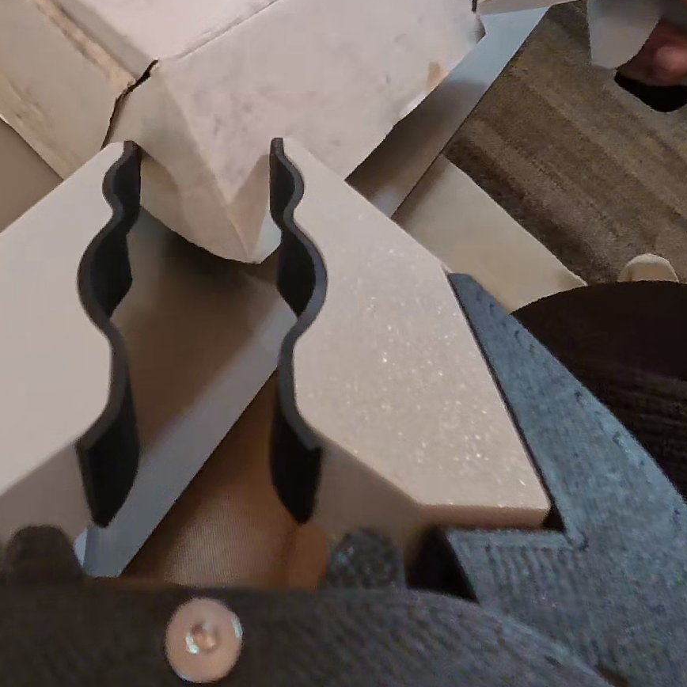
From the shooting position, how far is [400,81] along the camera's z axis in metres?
0.190

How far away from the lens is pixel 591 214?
1576mm

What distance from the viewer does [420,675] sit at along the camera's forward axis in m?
0.057

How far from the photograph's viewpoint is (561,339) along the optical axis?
0.261 m

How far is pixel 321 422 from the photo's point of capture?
0.077 m

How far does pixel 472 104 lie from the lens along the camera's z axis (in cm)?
27.8

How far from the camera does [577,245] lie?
1.510 m
